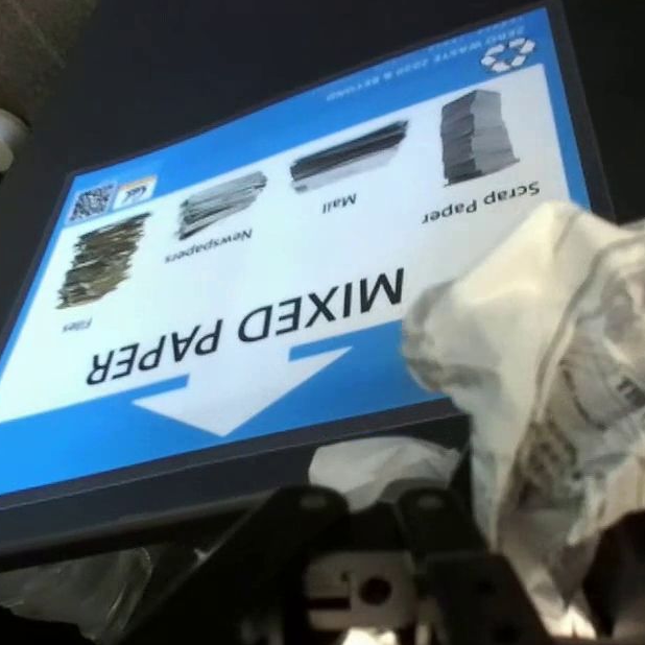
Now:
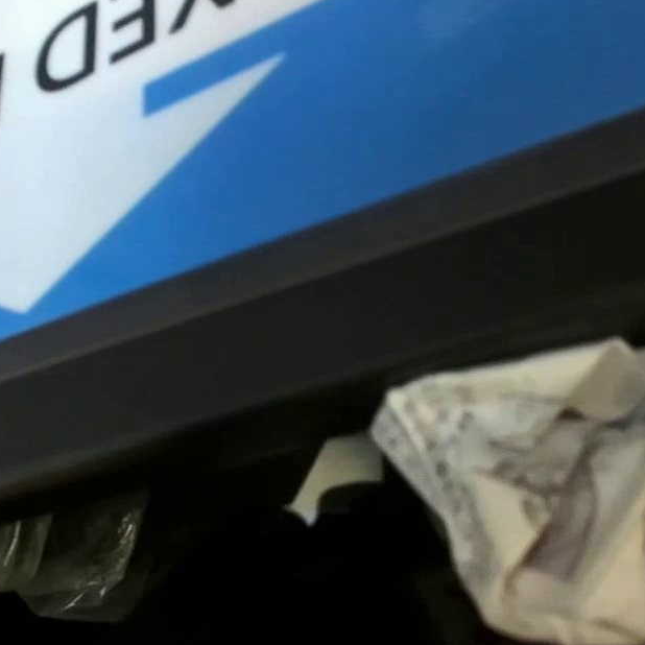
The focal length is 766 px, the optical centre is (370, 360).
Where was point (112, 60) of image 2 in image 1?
[276, 333]
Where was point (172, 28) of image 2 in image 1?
[306, 325]
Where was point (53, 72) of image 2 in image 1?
[247, 333]
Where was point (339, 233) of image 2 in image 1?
[365, 416]
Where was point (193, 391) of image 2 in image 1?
[295, 473]
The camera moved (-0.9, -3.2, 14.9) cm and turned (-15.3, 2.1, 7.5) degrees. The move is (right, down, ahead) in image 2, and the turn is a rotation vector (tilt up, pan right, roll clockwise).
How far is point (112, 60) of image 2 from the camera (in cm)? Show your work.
Same point in image 1: (276, 333)
Lens distortion: small
With the camera's turn undone = (276, 333) rotated by (15.3, -2.1, -7.5) degrees = (226, 136)
Parallax in x = 226 - 112 = 114 px
Pixels from centre = 226 - 370 = -144 px
Depth = (focal length * move right - pixels from centre * move ahead) / parallax = (766 * (-0.9) - (-144) * 14.9) / 114 = (-689.4 - (-2145.6)) / 114 = 1456.2 / 114 = 12.8 cm
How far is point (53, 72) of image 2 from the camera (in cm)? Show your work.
Same point in image 1: (247, 333)
Lens distortion: small
With the camera's turn undone = (247, 333) rotated by (15.3, -2.1, -7.5) degrees = (195, 140)
Parallax in x = 195 - 53 = 142 px
Pixels from centre = 195 - 370 = -175 px
Depth = (focal length * move right - pixels from centre * move ahead) / parallax = (766 * (-0.9) - (-175) * 14.9) / 142 = (-689.4 - (-2607.5)) / 142 = 1918.1 / 142 = 13.5 cm
